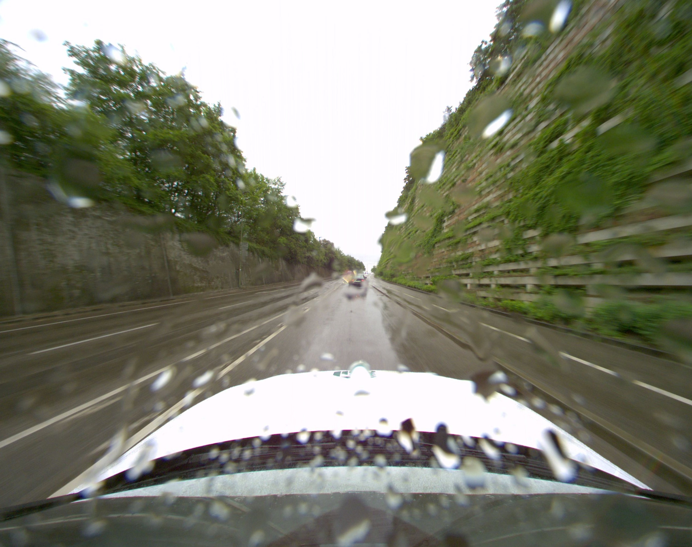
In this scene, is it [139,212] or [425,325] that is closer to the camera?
[425,325]

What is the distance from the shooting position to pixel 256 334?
253 inches

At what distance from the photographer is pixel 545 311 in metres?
7.22

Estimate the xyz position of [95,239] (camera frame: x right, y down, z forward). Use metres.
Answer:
(-10.75, -1.35, 10.88)

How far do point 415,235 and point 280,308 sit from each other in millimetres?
21649

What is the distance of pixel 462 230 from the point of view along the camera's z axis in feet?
53.6

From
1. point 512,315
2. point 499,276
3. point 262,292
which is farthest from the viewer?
point 262,292

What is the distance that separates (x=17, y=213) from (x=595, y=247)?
17572mm

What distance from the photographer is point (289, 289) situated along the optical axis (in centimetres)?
2185

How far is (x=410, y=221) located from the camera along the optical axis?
126ft

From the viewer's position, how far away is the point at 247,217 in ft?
89.1

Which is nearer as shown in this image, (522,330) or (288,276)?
(522,330)

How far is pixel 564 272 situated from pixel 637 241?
1960mm

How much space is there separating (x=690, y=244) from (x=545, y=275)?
360 cm

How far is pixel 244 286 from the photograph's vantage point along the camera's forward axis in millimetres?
22117

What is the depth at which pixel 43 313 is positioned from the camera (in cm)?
867

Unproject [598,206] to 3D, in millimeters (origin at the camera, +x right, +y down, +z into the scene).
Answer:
(6669, -1726, 6966)

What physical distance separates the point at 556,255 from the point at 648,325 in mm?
3837

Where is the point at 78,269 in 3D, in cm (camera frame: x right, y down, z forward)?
(-1056, -8, 1003)

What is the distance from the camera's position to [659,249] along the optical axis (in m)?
5.53

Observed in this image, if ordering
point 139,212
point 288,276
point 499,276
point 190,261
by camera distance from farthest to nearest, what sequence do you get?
point 288,276 > point 190,261 > point 139,212 > point 499,276

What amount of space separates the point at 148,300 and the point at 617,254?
17.7 m

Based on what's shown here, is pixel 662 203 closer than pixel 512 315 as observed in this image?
Yes
